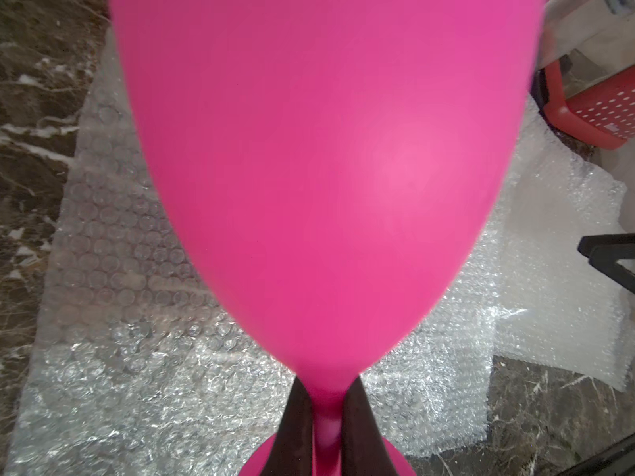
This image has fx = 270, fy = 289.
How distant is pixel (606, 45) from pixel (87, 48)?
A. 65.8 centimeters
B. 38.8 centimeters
A
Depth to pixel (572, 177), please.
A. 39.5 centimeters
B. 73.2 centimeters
A
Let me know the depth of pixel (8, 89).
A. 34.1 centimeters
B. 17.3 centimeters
B
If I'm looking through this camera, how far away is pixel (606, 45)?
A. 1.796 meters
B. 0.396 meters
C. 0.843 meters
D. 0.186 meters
B
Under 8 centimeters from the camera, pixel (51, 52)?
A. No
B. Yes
A
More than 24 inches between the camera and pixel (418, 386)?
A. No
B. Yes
A
